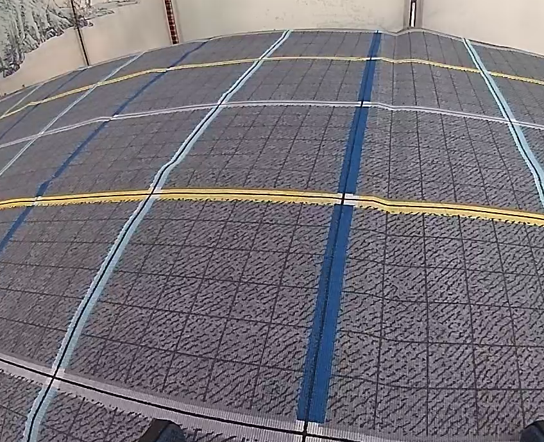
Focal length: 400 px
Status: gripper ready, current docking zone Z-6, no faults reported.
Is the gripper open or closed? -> The gripper is open.
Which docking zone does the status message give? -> Z-6
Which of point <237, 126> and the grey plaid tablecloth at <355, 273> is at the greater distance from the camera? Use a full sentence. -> From the camera's viewpoint, the farther of point <237, 126> and the grey plaid tablecloth at <355, 273> is point <237, 126>.
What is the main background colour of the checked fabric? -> Dark grey
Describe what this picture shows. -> A wide-angle view looks across a grey checked cloth with blue, yellow and white stripes, with pale walls or panels behind it and dark gripper tips at the bottom edge.
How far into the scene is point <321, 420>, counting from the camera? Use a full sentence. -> From the viewpoint of this photo, point <321, 420> is 10.5 centimetres away.
